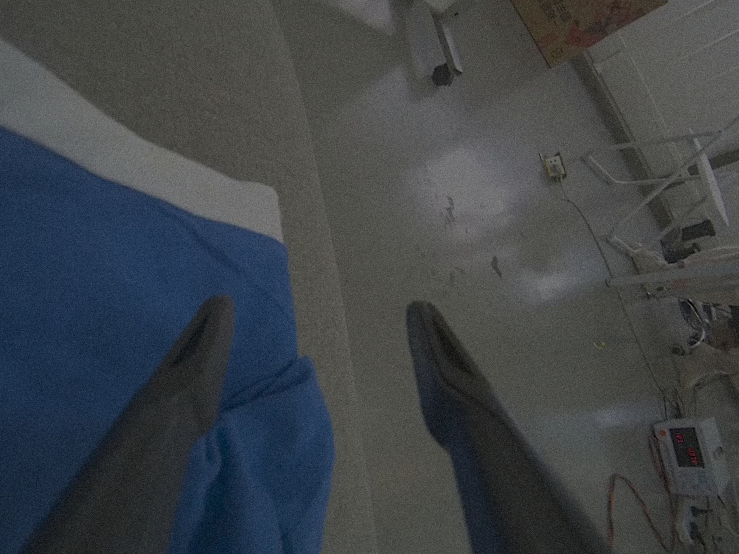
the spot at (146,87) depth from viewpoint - 18.7cm
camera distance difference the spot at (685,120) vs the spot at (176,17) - 253.2cm
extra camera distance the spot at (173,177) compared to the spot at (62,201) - 4.2cm
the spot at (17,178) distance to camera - 13.2cm
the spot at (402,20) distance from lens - 128.2cm
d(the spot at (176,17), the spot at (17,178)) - 13.4cm
